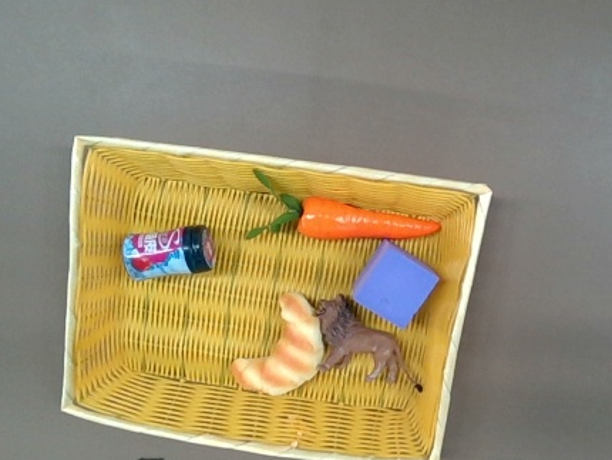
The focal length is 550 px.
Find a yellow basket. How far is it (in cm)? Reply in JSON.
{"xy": [154, 343], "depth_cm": 60.3}
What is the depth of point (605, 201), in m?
0.57
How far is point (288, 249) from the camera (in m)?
0.58
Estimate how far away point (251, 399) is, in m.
0.60
